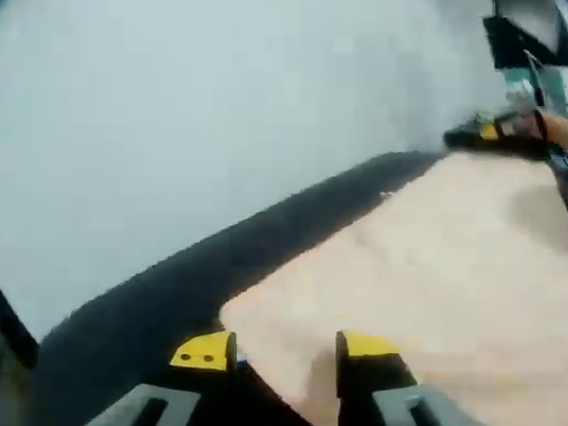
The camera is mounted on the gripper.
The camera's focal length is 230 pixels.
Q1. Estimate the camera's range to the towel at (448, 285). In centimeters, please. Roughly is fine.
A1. 16 cm

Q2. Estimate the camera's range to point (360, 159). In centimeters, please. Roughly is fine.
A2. 74 cm

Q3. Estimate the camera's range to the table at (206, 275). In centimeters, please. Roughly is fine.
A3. 32 cm

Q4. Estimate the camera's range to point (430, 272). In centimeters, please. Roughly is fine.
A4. 18 cm

